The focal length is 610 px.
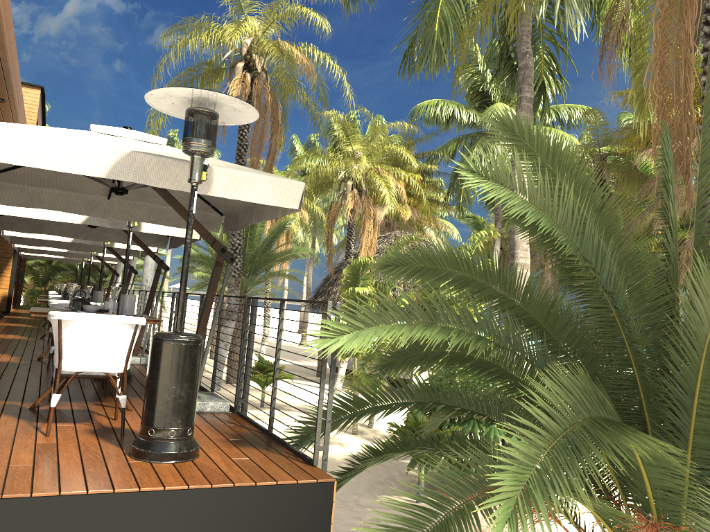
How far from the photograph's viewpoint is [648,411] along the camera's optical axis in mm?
3994

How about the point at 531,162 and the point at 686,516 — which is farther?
the point at 531,162

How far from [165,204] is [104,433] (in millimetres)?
2948

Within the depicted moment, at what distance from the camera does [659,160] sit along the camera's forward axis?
5304 millimetres

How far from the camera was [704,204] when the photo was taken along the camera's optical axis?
13.0ft

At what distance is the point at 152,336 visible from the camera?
11.9ft

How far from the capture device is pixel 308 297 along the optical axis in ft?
151

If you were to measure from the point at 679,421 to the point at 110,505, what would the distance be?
324 cm

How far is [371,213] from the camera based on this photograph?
21.5 m

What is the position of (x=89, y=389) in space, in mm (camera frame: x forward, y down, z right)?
(5776, 1273, -2492)

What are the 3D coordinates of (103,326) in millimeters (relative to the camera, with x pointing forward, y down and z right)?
(3975, 468, -1625)

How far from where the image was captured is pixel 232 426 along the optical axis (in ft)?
15.3

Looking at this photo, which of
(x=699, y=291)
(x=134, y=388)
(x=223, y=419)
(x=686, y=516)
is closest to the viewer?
(x=699, y=291)

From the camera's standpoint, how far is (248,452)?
12.7ft

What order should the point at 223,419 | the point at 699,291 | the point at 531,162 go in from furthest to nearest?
the point at 223,419 → the point at 531,162 → the point at 699,291

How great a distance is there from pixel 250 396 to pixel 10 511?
15643 millimetres

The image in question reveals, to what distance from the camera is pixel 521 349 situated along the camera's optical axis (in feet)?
13.1

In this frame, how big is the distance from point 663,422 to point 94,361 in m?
3.84

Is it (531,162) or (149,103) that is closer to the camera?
(149,103)

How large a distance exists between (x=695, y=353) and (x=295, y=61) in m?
15.4

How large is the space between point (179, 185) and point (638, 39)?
7.54m

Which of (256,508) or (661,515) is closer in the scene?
(256,508)

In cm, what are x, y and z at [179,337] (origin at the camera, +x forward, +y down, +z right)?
(358, 49, -102)
